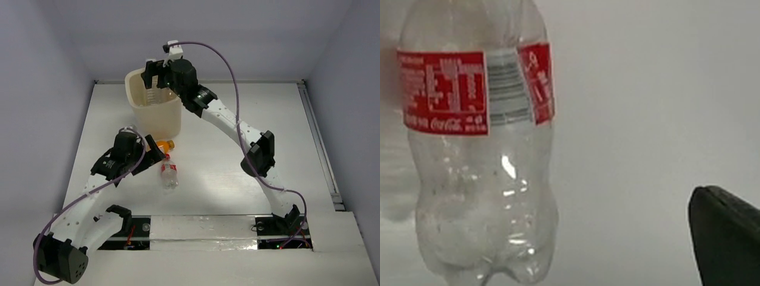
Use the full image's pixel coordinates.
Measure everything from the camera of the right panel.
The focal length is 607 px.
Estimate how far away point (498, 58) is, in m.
0.218
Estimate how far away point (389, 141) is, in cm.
26.3
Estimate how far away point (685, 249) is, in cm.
39.9
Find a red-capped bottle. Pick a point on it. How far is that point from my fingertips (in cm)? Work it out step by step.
Where the fingertips would meet: at (516, 197), depth ≈ 14.9 cm
Red-capped bottle: at (476, 156), depth ≈ 22.5 cm
Forward = object depth - fingertip depth = 22.5 - 14.9 = 7.6 cm
Right of the fingertips ≈ -1.8 cm
Down from the fingertips ≈ -0.7 cm
Total distance = √(forward² + right² + down²) = √(7.6² + (-1.8)² + (-0.7)²) = 7.8 cm
